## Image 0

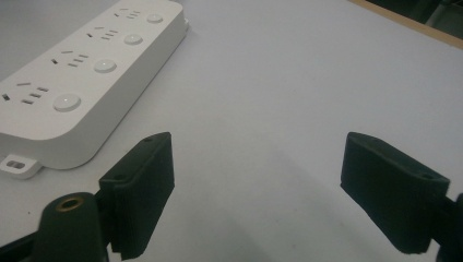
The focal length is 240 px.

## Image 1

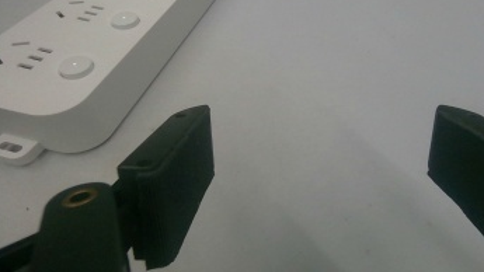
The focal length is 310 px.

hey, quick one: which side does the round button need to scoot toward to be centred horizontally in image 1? right
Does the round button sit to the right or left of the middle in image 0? left
